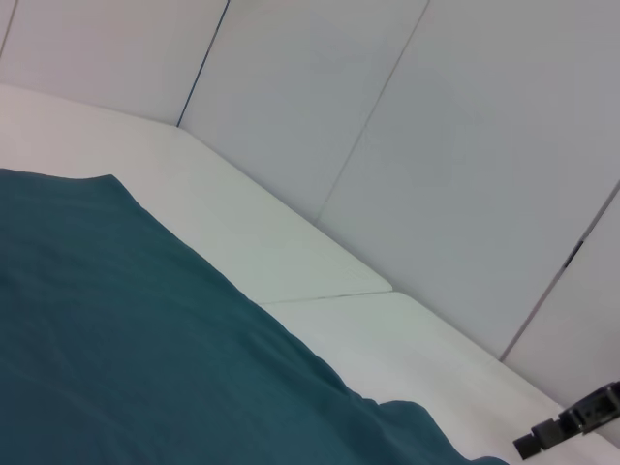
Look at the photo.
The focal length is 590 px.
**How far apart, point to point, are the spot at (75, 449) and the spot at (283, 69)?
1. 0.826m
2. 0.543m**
1.

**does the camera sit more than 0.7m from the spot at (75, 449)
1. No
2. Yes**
1.

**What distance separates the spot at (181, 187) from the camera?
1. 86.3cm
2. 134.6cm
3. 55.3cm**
1.

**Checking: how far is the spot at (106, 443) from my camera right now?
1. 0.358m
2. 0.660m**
1.

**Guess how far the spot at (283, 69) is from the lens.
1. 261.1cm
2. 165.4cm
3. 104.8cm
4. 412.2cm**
3.

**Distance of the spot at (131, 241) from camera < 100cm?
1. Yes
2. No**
1.

